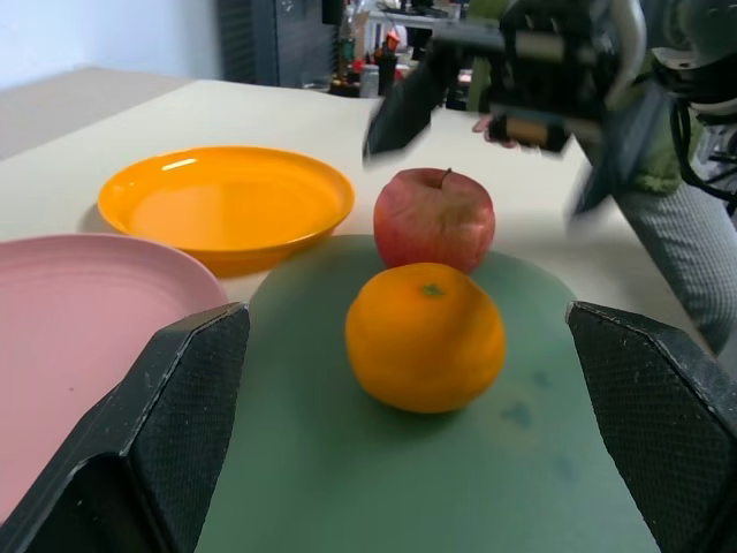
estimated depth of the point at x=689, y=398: 6.3 centimetres.
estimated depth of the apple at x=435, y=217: 26.3 centimetres.
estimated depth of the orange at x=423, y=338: 18.9 centimetres.
